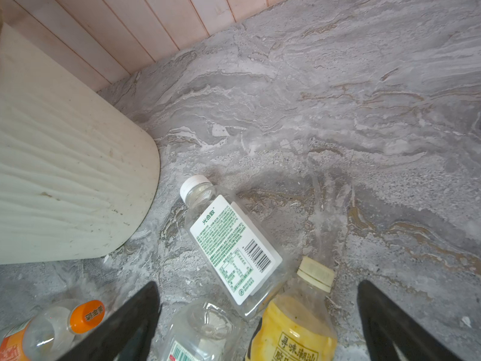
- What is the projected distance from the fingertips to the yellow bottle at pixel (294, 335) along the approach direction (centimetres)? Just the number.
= 2.1
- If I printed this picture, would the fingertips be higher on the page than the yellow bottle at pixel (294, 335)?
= yes
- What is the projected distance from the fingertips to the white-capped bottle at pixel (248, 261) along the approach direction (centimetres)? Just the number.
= 7.8
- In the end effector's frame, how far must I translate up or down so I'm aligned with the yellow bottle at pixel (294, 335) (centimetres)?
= 7.5 down
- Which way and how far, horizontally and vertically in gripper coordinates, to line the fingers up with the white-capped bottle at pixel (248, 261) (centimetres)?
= 0.6 left, 6.7 down
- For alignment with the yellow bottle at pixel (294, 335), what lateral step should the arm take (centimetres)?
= 2.9 right
